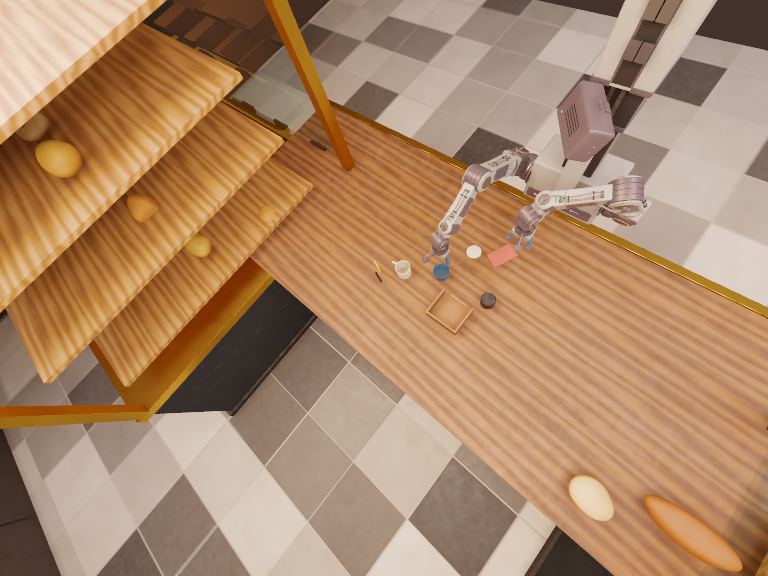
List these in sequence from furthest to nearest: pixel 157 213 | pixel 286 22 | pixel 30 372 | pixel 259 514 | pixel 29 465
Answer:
pixel 30 372 → pixel 29 465 → pixel 259 514 → pixel 157 213 → pixel 286 22

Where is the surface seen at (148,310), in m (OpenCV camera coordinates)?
(-1.355, 0.129, 1.763)

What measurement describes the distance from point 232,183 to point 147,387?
4.336 feet

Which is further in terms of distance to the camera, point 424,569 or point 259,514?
point 259,514

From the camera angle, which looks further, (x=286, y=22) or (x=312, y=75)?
(x=312, y=75)

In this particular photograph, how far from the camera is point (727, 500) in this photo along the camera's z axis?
105.8cm

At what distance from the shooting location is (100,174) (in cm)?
116.8

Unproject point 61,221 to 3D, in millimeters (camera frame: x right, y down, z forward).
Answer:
(-1179, -243, 1120)

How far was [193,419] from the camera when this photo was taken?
257.9 centimetres

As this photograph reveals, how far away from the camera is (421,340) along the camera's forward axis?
1.460 m

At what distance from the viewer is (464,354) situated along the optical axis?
1398mm

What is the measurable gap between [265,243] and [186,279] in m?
0.490

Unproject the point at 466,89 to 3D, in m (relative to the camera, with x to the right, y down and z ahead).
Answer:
(0.860, -2.069, 3.193)

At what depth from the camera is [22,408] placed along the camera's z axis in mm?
1260

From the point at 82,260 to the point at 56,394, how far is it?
2502 mm

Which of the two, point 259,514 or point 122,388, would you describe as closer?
point 122,388

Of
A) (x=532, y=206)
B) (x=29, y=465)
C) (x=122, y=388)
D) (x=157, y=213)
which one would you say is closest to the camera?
(x=532, y=206)

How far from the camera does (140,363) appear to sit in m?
1.652

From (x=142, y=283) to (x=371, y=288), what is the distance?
1.051 meters

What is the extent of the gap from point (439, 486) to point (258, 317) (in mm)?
1665

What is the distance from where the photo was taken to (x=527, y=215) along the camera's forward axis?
1.044 meters

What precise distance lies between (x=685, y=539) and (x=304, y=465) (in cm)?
208.7

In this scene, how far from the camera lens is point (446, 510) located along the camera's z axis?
2001mm
